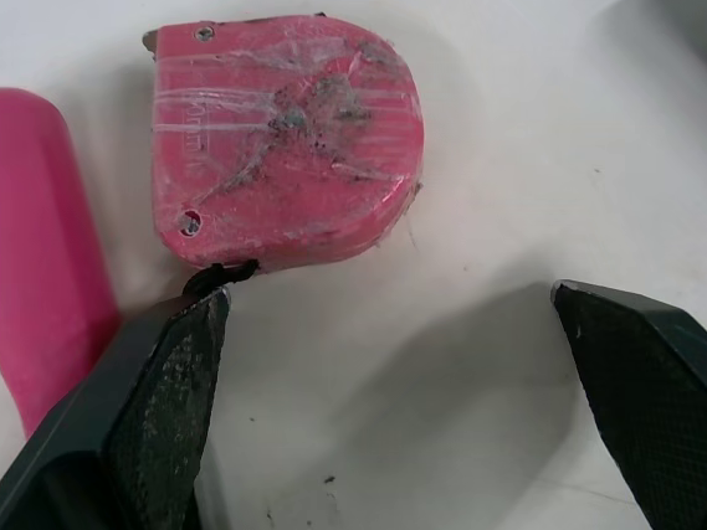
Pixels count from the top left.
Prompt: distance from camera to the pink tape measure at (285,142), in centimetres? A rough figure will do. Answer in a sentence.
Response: The z-distance from the camera to the pink tape measure at (285,142) is 9 cm.

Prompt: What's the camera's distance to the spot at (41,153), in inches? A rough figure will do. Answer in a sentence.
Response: The range from the camera to the spot at (41,153) is 4 in.

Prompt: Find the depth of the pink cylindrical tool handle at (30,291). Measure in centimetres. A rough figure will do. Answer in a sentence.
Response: The distance between the lens and the pink cylindrical tool handle at (30,291) is 9 cm.

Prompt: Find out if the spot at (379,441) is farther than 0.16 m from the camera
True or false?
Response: False

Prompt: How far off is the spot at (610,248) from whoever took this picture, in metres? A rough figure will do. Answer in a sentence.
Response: In camera coordinates, the spot at (610,248) has a depth of 0.11 m.

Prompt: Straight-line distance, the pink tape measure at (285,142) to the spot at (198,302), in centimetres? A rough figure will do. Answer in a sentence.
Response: A string stretched from the pink tape measure at (285,142) to the spot at (198,302) would measure 3 cm.

